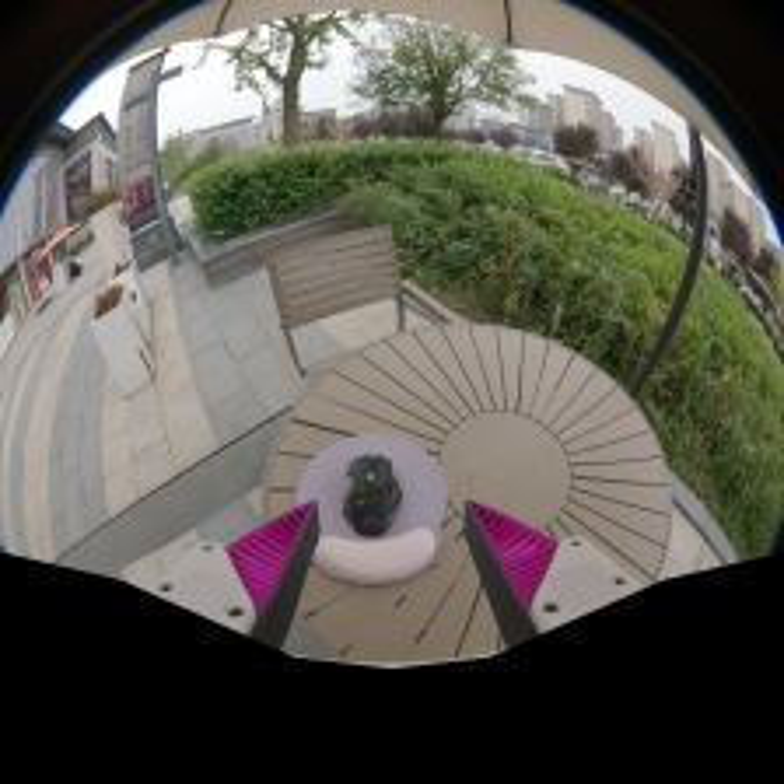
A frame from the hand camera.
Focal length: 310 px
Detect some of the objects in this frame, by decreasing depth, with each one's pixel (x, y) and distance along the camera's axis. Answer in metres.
- green hedge: [239, 194], 2.358 m
- brown slatted chair: [348, 271], 1.072 m

